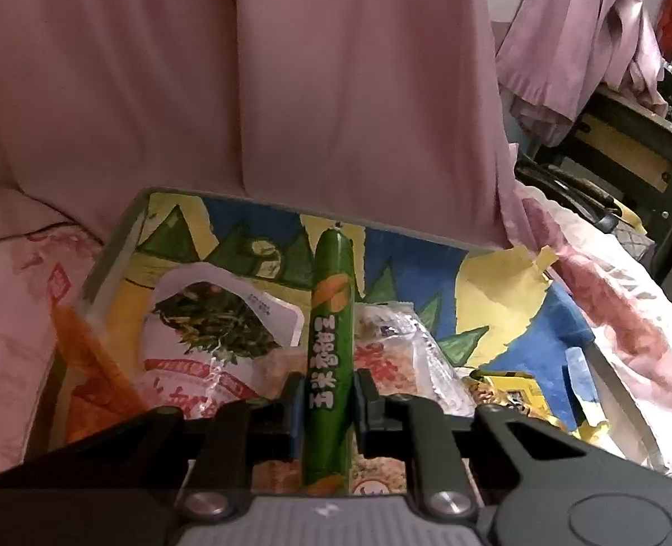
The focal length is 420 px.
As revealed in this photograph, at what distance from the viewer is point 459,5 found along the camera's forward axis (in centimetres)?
31.7

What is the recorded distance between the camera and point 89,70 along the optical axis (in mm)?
263

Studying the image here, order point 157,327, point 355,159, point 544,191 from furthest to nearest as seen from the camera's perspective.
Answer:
point 544,191
point 355,159
point 157,327

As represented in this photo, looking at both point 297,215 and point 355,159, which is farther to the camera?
point 355,159

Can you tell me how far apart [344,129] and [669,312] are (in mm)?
431

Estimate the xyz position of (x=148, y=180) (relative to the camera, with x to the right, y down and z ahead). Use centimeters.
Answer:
(-17.0, -8.5, 34.3)

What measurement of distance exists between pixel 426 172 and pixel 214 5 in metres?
0.281

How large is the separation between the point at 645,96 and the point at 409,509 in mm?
909

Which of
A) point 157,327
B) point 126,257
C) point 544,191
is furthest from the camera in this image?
point 544,191

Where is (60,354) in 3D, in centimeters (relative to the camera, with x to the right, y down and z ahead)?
(-12.3, 3.6, 15.3)

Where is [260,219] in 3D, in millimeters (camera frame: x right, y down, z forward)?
(-58, -41, 315)

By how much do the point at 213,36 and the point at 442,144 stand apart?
261 millimetres

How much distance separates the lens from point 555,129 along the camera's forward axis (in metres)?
0.718

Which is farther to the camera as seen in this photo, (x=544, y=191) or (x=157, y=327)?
(x=544, y=191)

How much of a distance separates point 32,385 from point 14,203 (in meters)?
0.180

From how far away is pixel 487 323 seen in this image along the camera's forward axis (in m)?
0.327

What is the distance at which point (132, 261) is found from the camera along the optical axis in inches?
10.26

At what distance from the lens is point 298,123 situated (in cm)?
38.6

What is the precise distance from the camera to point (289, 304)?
25.2 centimetres

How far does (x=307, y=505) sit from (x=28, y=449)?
0.402ft

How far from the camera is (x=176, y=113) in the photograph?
0.339 meters

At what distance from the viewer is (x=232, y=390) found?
0.180m

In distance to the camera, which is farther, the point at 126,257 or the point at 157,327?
the point at 126,257
